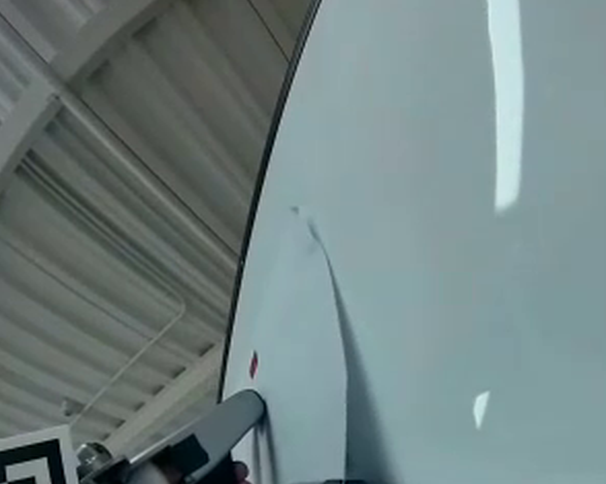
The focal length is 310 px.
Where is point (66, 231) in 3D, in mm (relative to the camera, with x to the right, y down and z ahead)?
(-1049, -102, 1287)

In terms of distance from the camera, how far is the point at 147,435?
1.76 meters

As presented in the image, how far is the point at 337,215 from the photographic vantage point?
0.497ft

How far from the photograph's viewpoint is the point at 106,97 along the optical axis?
3.756 ft

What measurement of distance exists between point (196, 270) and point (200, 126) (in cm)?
67.4

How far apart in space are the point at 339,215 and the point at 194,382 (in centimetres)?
191.3

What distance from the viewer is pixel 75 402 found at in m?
1.62

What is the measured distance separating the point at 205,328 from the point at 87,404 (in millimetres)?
1005

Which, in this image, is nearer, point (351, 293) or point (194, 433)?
point (351, 293)

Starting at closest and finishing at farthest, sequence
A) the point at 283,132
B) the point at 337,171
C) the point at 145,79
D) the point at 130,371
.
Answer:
the point at 337,171 → the point at 283,132 → the point at 145,79 → the point at 130,371

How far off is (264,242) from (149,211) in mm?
1313

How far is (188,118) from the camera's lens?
4.167ft

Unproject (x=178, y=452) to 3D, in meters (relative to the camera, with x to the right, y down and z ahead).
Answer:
(-0.079, 0.119, 0.153)

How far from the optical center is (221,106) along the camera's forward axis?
1.28 metres

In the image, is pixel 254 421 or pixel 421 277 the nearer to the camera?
pixel 421 277

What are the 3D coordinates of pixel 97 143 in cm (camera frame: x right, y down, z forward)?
(-81.3, -43.1, 119.9)

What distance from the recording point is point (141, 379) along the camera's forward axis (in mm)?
1716

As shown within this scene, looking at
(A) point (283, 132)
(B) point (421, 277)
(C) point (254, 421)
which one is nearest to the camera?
(B) point (421, 277)

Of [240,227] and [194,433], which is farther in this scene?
[240,227]

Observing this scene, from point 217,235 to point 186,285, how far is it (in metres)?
0.31

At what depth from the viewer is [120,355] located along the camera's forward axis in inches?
63.33

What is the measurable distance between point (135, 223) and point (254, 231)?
1303mm

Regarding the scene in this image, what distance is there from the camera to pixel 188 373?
1775mm
